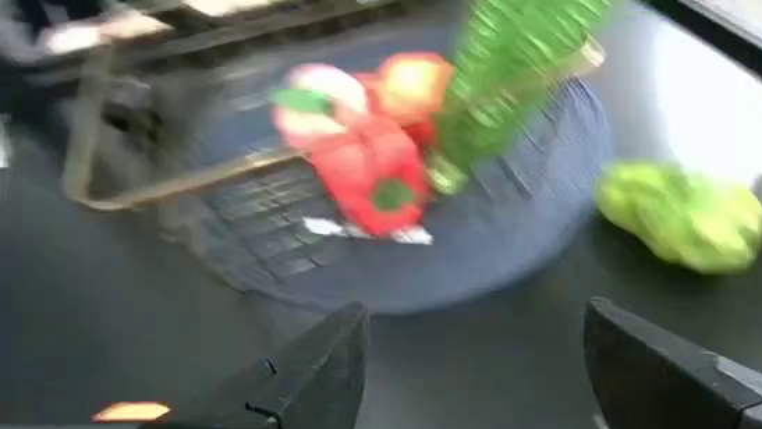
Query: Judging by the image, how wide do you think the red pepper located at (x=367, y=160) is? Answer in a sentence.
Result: The red pepper located at (x=367, y=160) is roughly 0.066 metres across.
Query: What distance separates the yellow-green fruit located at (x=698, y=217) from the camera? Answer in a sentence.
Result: The distance between the camera and the yellow-green fruit located at (x=698, y=217) comes out to 0.266 metres.
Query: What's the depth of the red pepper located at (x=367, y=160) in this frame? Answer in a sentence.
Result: Judging by eye, the red pepper located at (x=367, y=160) is 0.297 metres from the camera.
